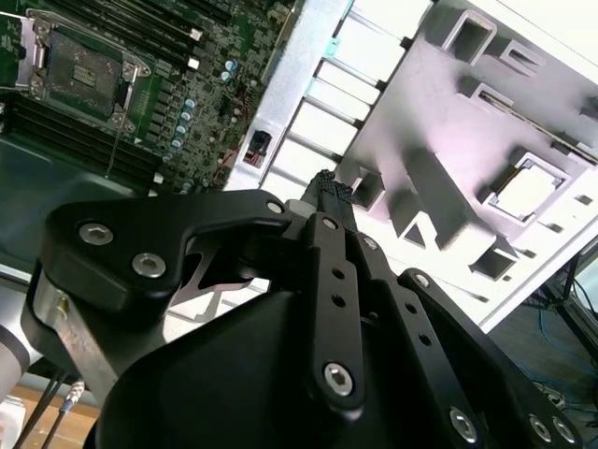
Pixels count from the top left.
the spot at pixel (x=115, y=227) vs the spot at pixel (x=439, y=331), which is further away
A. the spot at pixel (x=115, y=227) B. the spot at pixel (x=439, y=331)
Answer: B. the spot at pixel (x=439, y=331)
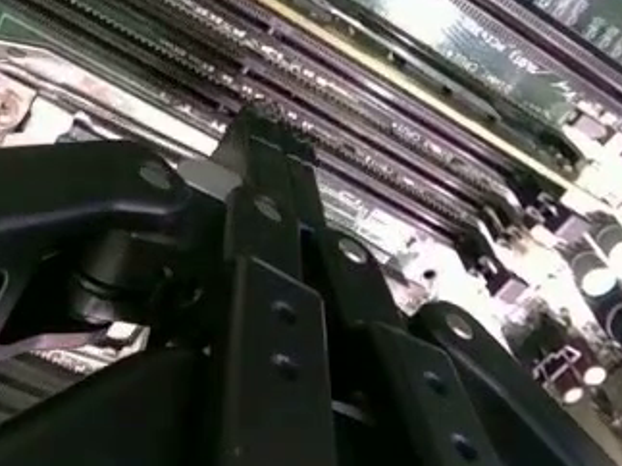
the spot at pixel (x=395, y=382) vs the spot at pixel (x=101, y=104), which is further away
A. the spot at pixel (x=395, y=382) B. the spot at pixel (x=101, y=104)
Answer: B. the spot at pixel (x=101, y=104)
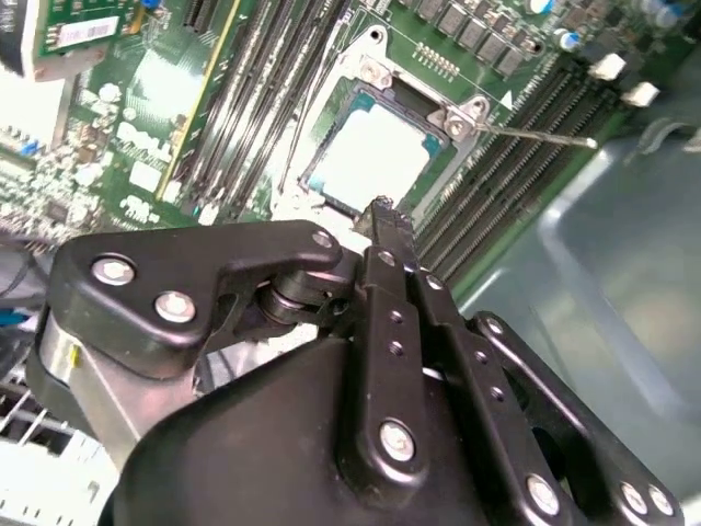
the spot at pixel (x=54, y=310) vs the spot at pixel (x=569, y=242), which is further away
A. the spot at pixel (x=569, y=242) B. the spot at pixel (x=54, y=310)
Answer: A. the spot at pixel (x=569, y=242)
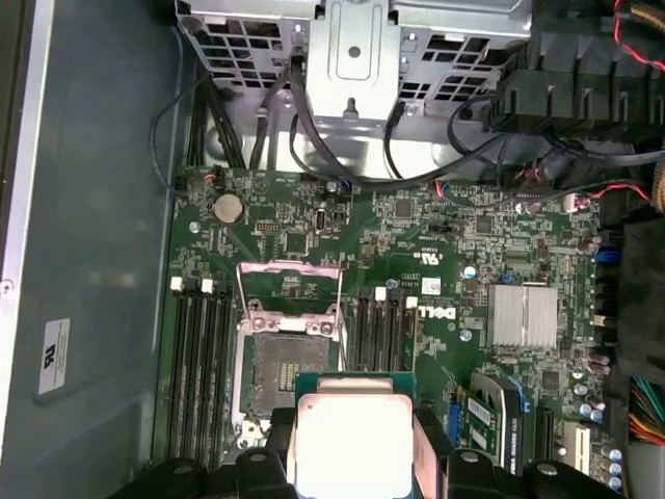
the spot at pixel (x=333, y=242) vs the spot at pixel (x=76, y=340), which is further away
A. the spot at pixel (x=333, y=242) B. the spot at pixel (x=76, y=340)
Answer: A. the spot at pixel (x=333, y=242)
